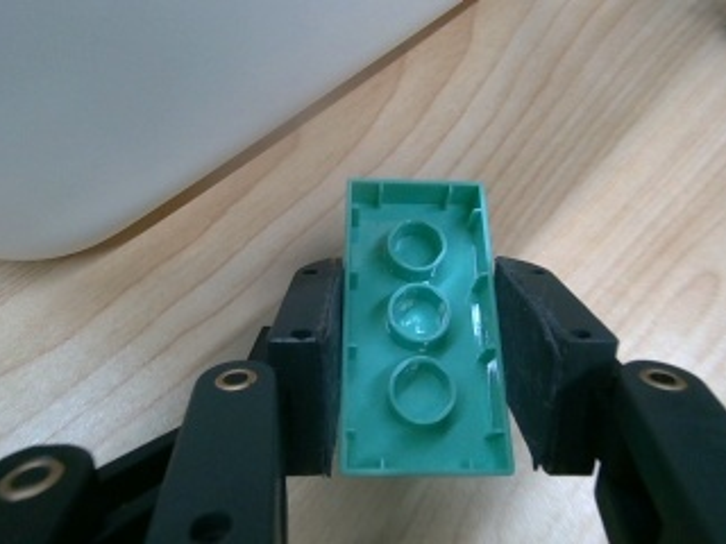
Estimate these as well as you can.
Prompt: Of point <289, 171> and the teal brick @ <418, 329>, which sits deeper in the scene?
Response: point <289, 171>

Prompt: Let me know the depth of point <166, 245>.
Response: 13.7 centimeters

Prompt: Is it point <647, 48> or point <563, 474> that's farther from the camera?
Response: point <647, 48>

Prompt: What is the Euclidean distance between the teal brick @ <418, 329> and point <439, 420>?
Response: 1.9 centimeters

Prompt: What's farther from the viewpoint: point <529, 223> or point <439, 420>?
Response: point <529, 223>

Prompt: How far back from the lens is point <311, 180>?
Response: 15.0 centimeters

